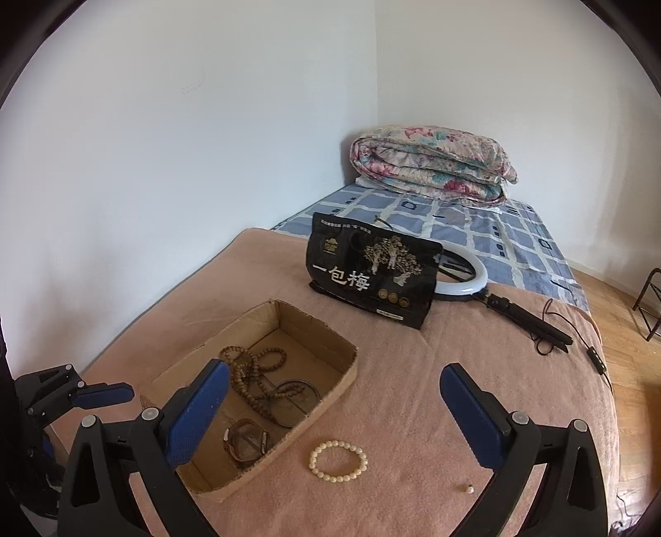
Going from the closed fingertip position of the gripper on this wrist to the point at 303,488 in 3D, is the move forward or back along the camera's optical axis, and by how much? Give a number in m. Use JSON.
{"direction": "forward", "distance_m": 0.087}

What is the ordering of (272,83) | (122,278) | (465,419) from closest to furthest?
(465,419) < (122,278) < (272,83)

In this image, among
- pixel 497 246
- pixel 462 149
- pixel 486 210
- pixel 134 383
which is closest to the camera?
pixel 134 383

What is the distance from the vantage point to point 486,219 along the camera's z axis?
0.857m

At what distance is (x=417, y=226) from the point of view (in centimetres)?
76.9

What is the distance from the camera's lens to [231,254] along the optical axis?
1.992ft

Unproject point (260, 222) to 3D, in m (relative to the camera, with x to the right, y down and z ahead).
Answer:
(-0.220, -0.198, 0.745)

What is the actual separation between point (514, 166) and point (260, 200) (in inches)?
55.26

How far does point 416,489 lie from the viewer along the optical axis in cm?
20.6

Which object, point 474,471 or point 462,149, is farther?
point 462,149

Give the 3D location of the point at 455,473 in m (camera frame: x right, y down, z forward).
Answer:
(0.145, 0.220, 0.214)

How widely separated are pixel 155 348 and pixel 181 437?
0.414 metres

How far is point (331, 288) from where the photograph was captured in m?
0.467

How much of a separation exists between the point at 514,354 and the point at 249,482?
443 mm

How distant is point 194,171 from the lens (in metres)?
0.481

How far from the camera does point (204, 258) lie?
23.28 inches

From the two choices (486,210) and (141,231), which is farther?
(486,210)

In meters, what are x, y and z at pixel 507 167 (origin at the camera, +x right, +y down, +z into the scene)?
(0.712, -0.486, 0.764)

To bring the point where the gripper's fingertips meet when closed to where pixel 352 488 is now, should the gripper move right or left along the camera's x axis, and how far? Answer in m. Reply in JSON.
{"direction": "right", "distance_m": 0.022}

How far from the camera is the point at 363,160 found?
1.032 meters

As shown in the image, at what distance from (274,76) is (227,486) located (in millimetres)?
911

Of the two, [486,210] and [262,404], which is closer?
[262,404]

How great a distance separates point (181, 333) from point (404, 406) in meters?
0.391

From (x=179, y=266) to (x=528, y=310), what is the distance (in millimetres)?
785

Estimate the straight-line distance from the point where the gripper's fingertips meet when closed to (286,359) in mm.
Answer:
250

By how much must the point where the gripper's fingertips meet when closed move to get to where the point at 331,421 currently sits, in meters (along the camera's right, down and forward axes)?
(-0.001, 0.131, 0.157)

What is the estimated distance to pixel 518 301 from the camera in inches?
17.12
